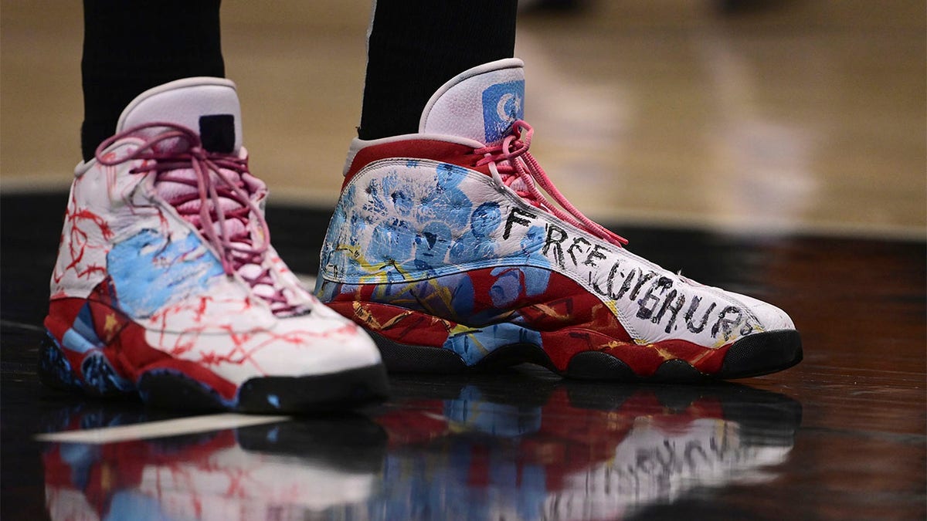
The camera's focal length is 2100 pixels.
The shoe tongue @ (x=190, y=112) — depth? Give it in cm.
~132.5 cm.

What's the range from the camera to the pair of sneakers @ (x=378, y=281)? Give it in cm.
~148.6 cm.

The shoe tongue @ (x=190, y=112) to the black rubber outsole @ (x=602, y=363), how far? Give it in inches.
~13.2 in.

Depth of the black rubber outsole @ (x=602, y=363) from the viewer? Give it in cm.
~144.1 cm.

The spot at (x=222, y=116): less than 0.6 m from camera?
No.

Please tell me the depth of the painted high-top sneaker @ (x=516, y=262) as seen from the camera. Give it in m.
~1.464 m.

